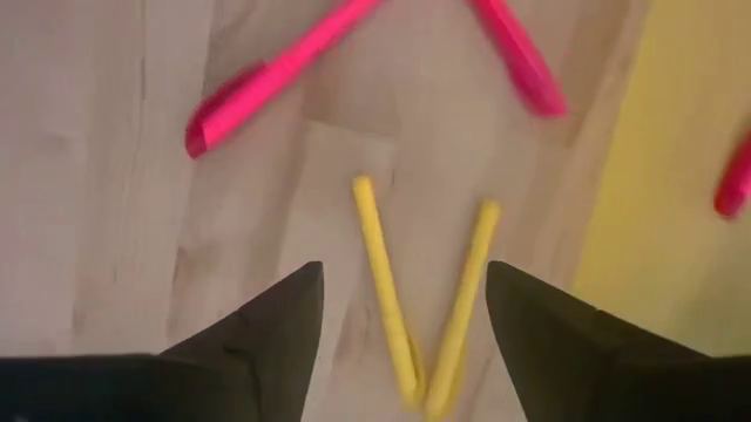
### Assuming the gripper stays put, which way should the yellow marker @ [450, 368] be moved to align with it? Answer left or right.
Left.

### Which direction in the image, down or up, should the pink marker @ [533, 80] be moved toward the yellow marker @ [450, 368]?
Down.

### Going sideways, which direction moves the gripper toward the pink marker @ [533, 80]: right or left?
Right.

### Does moving the gripper forward 0.2 m result in the fingertips stopping short of the pink marker @ [533, 80]?
No.

